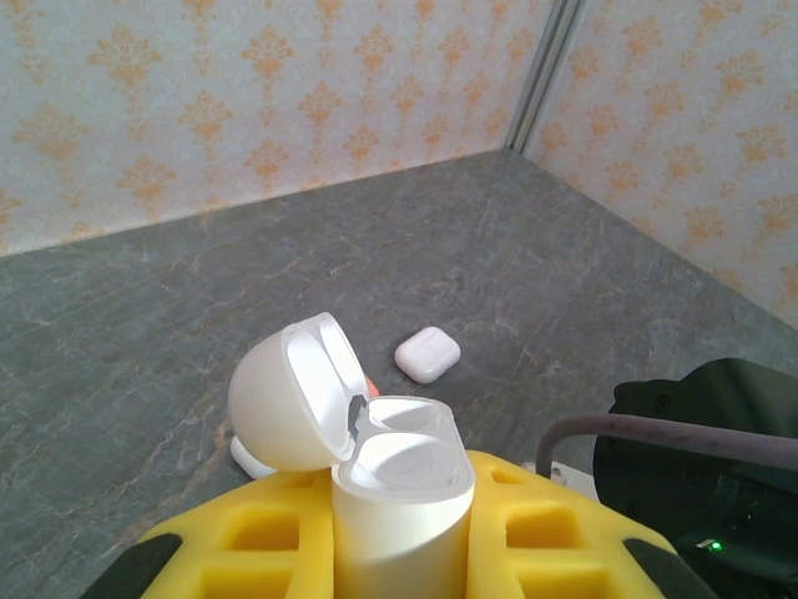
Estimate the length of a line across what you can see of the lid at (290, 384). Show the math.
Physical size ≈ 2.0 cm
Edge pixels: (269, 337), (329, 467)
Size in pixels = sqrt((329 - 269)^2 + (467 - 337)^2) = 143 px
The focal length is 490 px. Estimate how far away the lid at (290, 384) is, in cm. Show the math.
Distance = focal length * physical size / size in pixels = 490 * 2.0 / 143 = 6.9 cm
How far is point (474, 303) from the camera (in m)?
0.530
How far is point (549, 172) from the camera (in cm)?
81.4
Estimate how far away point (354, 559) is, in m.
0.065
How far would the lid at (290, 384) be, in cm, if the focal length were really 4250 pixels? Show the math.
Distance = focal length * physical size / size in pixels = 4250 * 2.0 / 143 = 59.4 cm
